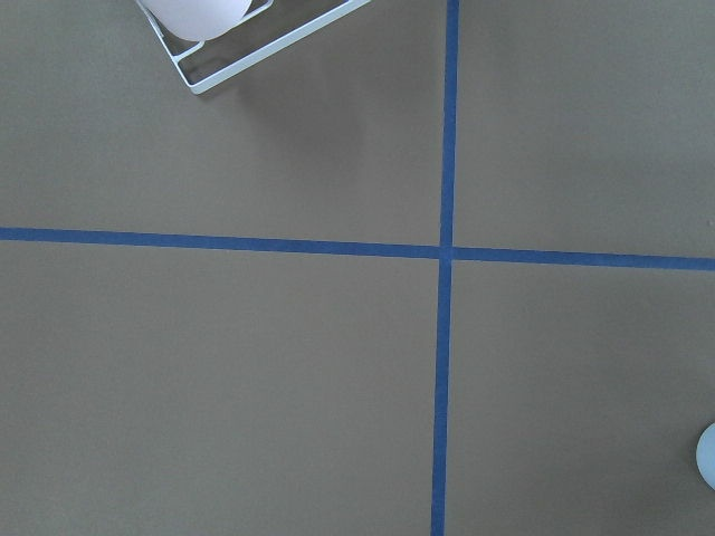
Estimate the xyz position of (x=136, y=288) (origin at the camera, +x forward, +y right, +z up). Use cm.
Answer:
(40.7, -17.3, -1.4)

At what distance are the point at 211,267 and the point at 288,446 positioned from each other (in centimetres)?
15.0

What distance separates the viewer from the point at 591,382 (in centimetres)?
39.8

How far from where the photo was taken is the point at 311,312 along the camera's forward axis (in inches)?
15.90

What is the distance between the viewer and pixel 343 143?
1.358 feet

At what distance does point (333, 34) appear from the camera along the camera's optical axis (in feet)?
1.381

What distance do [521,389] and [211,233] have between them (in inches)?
10.57

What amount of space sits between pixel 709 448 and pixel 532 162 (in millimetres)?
254

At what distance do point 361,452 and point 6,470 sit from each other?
0.899ft

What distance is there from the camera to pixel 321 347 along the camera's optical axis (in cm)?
40.2

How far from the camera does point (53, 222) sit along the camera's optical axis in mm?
412

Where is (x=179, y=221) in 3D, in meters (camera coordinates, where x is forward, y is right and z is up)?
(0.411, -0.141, 0.039)

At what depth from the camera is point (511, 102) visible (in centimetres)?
41.5

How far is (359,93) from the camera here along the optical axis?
417mm

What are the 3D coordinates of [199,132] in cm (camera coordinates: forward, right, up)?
(41.6, -12.7, 11.1)

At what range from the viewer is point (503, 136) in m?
0.413

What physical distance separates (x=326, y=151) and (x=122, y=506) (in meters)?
0.316

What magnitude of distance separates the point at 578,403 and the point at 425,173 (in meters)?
0.213
